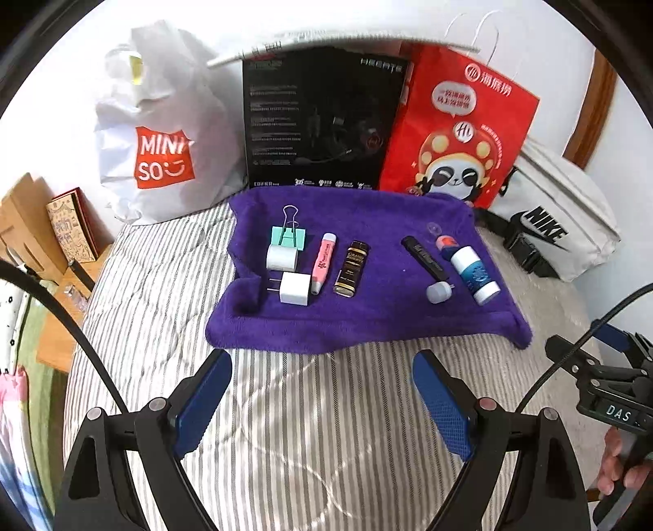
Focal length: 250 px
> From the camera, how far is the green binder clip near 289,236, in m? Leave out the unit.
0.300
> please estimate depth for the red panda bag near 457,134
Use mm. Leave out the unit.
281
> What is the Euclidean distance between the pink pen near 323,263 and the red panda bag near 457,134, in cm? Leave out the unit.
27.8
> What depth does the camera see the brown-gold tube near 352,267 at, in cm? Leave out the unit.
28.6
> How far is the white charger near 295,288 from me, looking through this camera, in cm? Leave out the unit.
24.6
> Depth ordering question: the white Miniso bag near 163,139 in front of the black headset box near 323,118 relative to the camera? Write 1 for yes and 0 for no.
1
